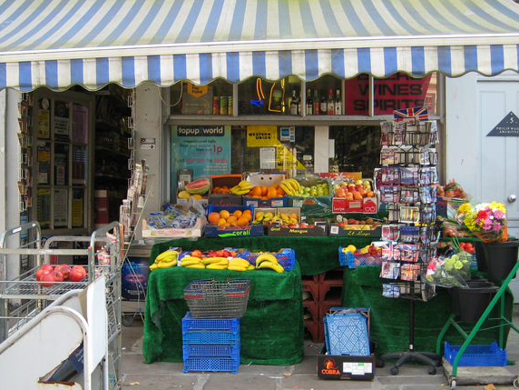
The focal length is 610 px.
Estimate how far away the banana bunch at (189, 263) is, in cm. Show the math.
Edges: (178, 263), (205, 265)
Physical span ≈ 26.6 cm
Span in the image = √((205 − 178)² + (265 − 263)²) = 27 px
Depth = focal length × physical span ÷ span in the image = 610 × 26.6 ÷ 27 = 601.0 cm
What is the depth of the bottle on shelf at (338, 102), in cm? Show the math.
Edges: (338, 89), (338, 115)
Physical span ≈ 34.3 cm
Span in the image = 115 − 89 = 26 px
Depth = focal length × physical span ÷ span in the image = 610 × 34.3 ÷ 26 = 804.7 cm
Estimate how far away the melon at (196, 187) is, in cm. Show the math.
Edges: (185, 186), (210, 186)
Physical span ≈ 32.7 cm
Span in the image = 210 − 185 = 25 px
Depth = focal length × physical span ÷ span in the image = 610 × 32.7 ÷ 25 = 797.9 cm
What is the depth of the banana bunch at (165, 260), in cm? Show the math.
Edges: (149, 266), (177, 262)
Physical span ≈ 29.2 cm
Span in the image = √((177 − 149)² + (266 − 262)²) = 28 px
Depth = focal length × physical span ÷ span in the image = 610 × 29.2 ÷ 28 = 636.1 cm
